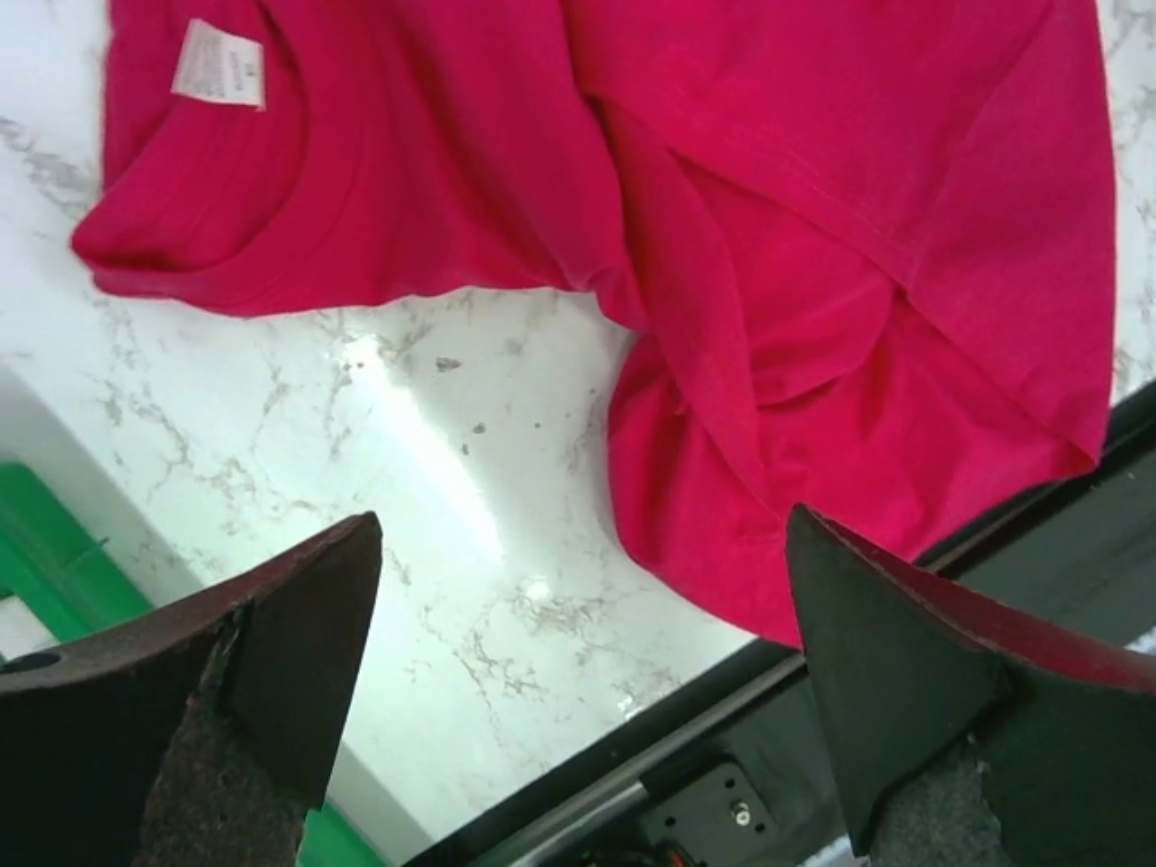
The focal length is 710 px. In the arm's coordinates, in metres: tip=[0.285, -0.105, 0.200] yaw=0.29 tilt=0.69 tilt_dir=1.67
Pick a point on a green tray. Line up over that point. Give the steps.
Green tray: at (55, 568)
Going straight down, the gripper lands at: (522, 394)
Error right in the image ≈ -0.178 m
Error up in the image ≈ -0.051 m
Image right, in the arm's axes = (cos(yaw), sin(yaw)) = (cos(0.29), sin(0.29)) = (0.958, 0.286)
Image up, in the arm's axes = (-sin(yaw), cos(yaw)) = (-0.286, 0.958)
Move = error right × image right + error up × image up = -0.178 × (0.958, 0.286) + (-0.051) × (-0.286, 0.958) = (-0.156, -0.100) m
Goal = tip + move = (0.285, -0.105) + (-0.156, -0.100) = (0.129, -0.205) m
Distance to move = √((-0.156)² + (-0.100)²) = 0.185 m
Lined up already (within 0.02 m)? 0.185 ≥ 0.02, so no
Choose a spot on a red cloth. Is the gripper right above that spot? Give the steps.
Red cloth: at (840, 208)
Going straight down, the gripper lands at: (522, 394)
Error right in the image ≈ 0.133 m
Error up in the image ≈ 0.082 m
Image right, in the arm's axes = (cos(yaw), sin(yaw)) = (cos(0.29), sin(0.29)) = (0.958, 0.286)
Image up, in the arm's axes = (-sin(yaw), cos(yaw)) = (-0.286, 0.958)
Move = error right × image right + error up × image up = 0.133 × (0.958, 0.286) + 0.082 × (-0.286, 0.958) = (0.104, 0.117) m
Goal = tip + move = (0.285, -0.105) + (0.104, 0.117) = (0.389, 0.012) m
Distance to move = √(0.104² + 0.117²) = 0.157 m
Lined up (within 0.02 m)? 0.157 ≥ 0.02, so no
